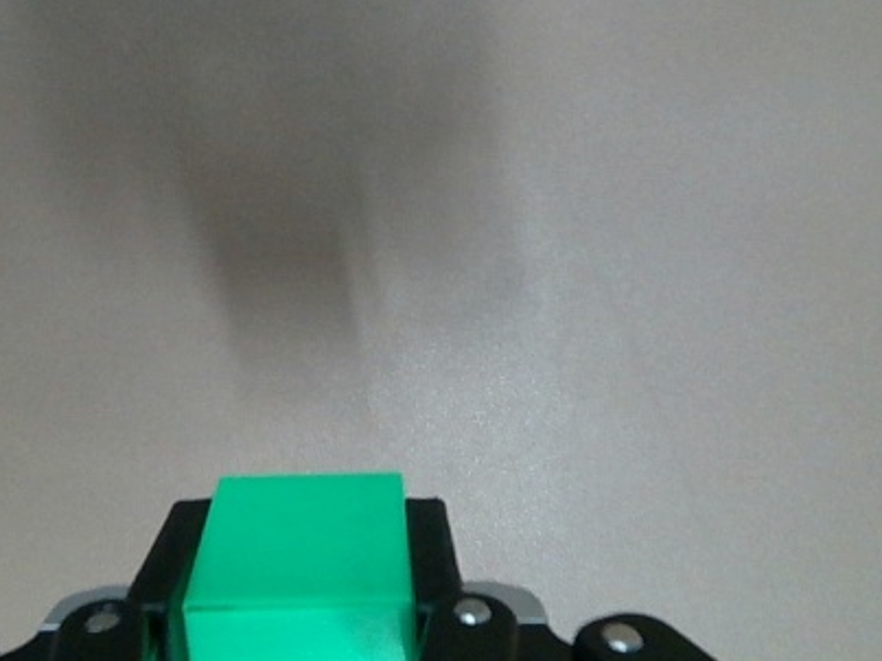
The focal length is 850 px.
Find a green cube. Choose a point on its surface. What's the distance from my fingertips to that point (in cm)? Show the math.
Where the fingertips would meet: pixel (308, 543), depth: about 16.4 cm
Green cube: pixel (298, 602), depth: about 12.2 cm
Forward = object depth - fingertip depth = 12.2 - 16.4 = -4.2 cm
Right of the fingertips: about 0.1 cm
Down from the fingertips: about -0.6 cm
Total distance = sqrt(forward^2 + right^2 + down^2) = sqrt((-4.2)^2 + 0.1^2 + (-0.6)^2) = 4.2 cm
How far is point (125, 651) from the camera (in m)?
0.109
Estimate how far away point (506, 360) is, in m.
0.250
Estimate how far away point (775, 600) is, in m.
0.257
